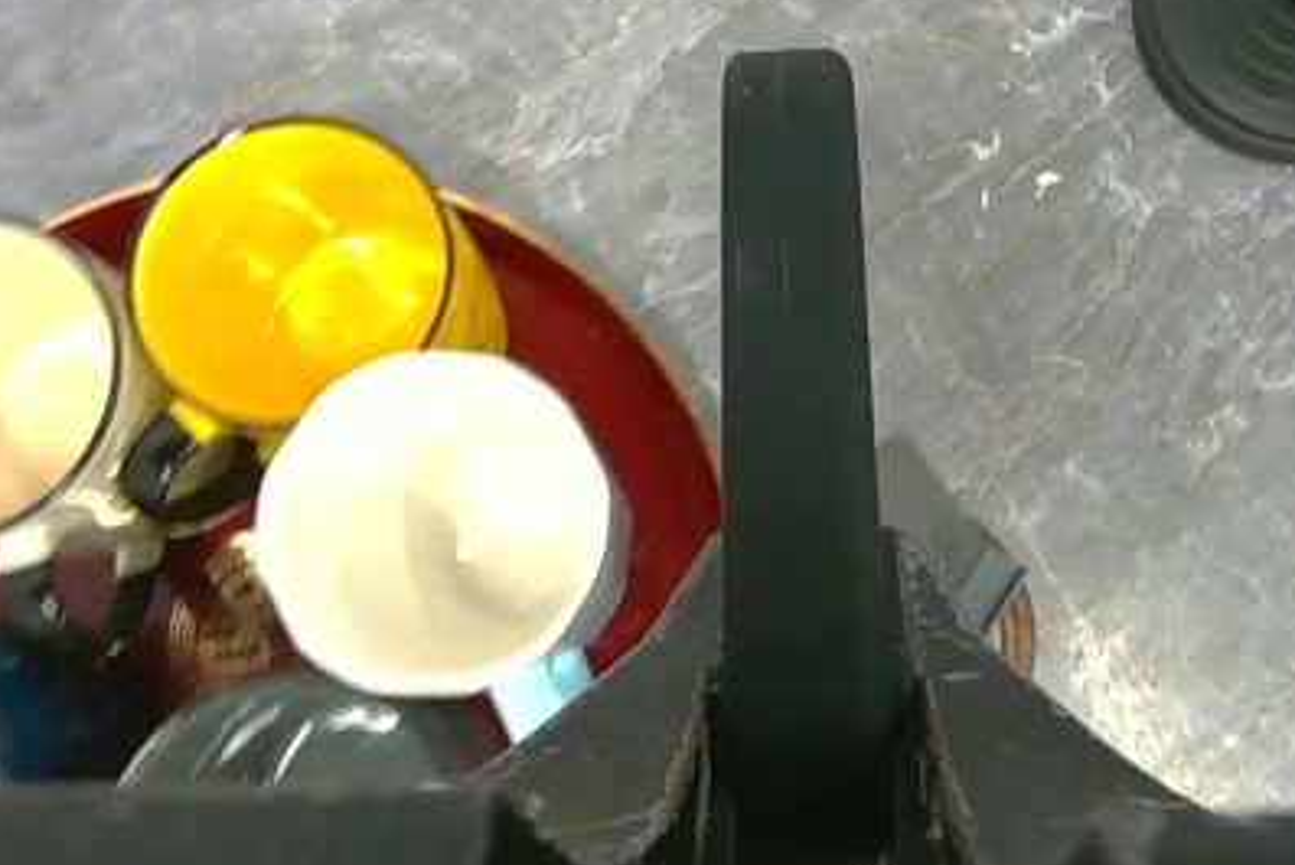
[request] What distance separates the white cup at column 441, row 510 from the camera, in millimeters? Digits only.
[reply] 309
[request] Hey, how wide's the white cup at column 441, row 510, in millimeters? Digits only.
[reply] 82
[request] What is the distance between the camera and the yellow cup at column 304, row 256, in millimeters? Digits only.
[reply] 394
